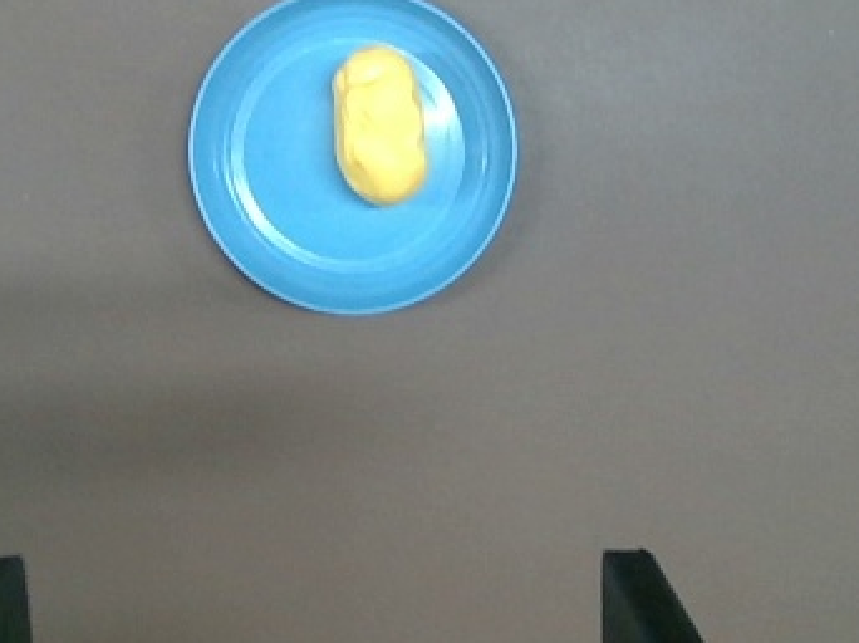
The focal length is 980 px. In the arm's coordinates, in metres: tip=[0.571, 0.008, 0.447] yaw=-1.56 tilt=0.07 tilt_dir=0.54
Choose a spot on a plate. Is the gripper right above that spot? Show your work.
Plate: pixel (277, 212)
Going straight down, the gripper lands at: (383, 275)
Error right in the picture: about -0.065 m
Error up in the picture: about 0.040 m
Picture right, in the arm's axes = (cos(yaw), sin(yaw)) = (cos(-1.56), sin(-1.56)) = (0.011, -1.000)
Picture up, in the arm's axes = (-sin(yaw), cos(yaw)) = (1.000, 0.011)
Move = error right * picture right + error up * picture up = -0.065 * (0.011, -1.000) + 0.040 * (1.000, 0.011) = (0.039, 0.065) m
Target = tip + move = (0.571, 0.008) + (0.039, 0.065) = (0.610, 0.073) m
Length of the move = sqrt(0.039^2 + 0.065^2) = 0.076 m
Lined up (within 0.02 m)? 0.076 >= 0.02, so no
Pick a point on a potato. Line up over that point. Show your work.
Potato: pixel (378, 126)
Going straight down, the gripper lands at: (383, 275)
Error right in the picture: about 0.000 m
Error up in the picture: about 0.089 m
Picture right, in the arm's axes = (cos(yaw), sin(yaw)) = (cos(-1.56), sin(-1.56)) = (0.011, -1.000)
Picture up, in the arm's axes = (-sin(yaw), cos(yaw)) = (1.000, 0.011)
Move = error right * picture right + error up * picture up = 0.000 * (0.011, -1.000) + 0.089 * (1.000, 0.011) = (0.089, 0.001) m
Target = tip + move = (0.571, 0.008) + (0.089, 0.001) = (0.660, 0.009) m
Length of the move = sqrt(0.089^2 + 0.001^2) = 0.089 m
Lined up before the move (within 0.02 m)? 0.089 >= 0.02, so no
